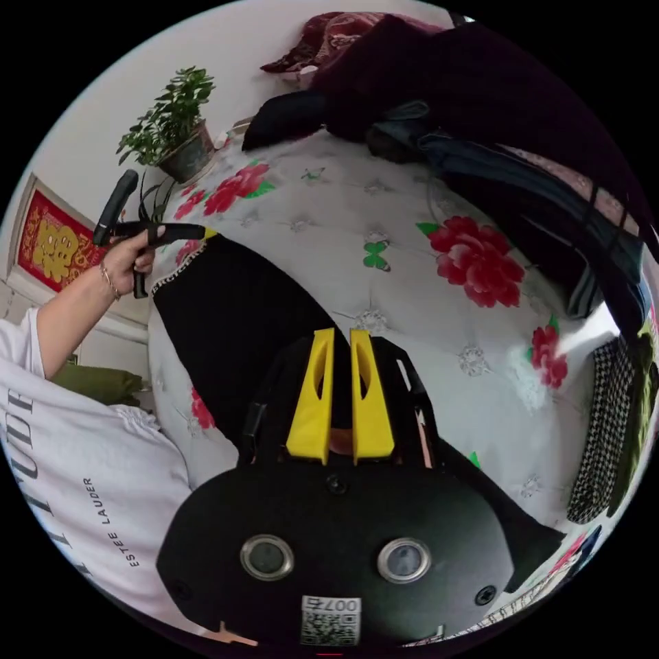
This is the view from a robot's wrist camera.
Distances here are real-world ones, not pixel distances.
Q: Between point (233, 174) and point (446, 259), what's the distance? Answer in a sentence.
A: The distance separating point (233, 174) and point (446, 259) is roughly 75.9 cm.
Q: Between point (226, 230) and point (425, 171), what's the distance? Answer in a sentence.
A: The distance separating point (226, 230) and point (425, 171) is roughly 49.8 cm.
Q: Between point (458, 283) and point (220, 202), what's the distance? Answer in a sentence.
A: The distance separating point (458, 283) and point (220, 202) is roughly 66.0 cm.
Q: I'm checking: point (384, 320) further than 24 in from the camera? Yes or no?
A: No
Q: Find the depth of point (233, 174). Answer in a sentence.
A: Measured from the camera, point (233, 174) is 50.6 cm away.
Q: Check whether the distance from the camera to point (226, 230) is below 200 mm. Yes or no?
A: No
